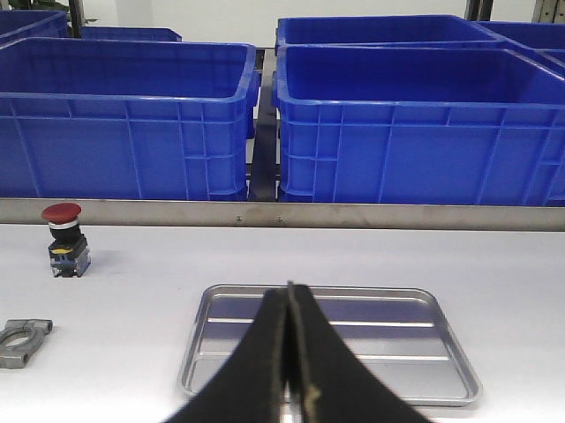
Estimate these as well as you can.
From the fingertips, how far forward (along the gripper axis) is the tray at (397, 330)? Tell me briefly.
Looks like 24.2 centimetres.
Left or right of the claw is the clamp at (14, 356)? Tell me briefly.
Left, as far as I can tell.
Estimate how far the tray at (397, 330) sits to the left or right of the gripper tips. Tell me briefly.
About 10.5 centimetres right.
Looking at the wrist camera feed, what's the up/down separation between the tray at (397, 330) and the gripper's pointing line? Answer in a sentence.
Jog 18.5 centimetres down.
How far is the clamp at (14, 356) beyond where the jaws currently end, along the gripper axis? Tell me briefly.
About 19.0 centimetres along the axis.
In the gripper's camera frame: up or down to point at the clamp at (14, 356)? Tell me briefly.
Should be down.
